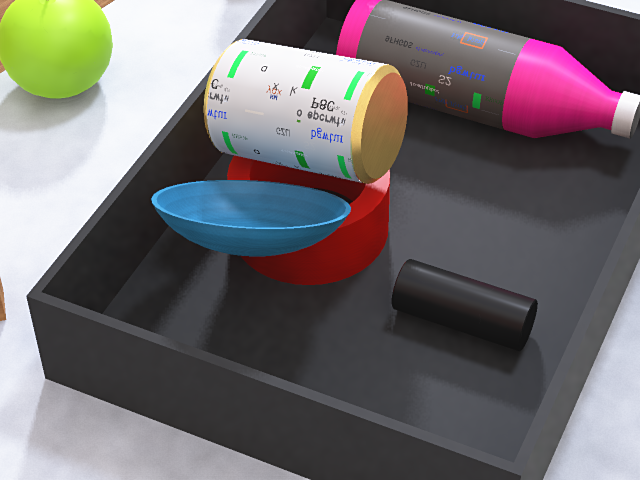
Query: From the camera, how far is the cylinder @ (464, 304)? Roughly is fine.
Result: About 90cm
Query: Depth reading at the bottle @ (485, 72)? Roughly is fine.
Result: About 101cm
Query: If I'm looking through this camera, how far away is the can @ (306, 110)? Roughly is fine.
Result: About 89cm
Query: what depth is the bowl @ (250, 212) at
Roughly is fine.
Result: About 93cm
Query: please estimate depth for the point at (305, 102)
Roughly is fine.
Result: About 89cm
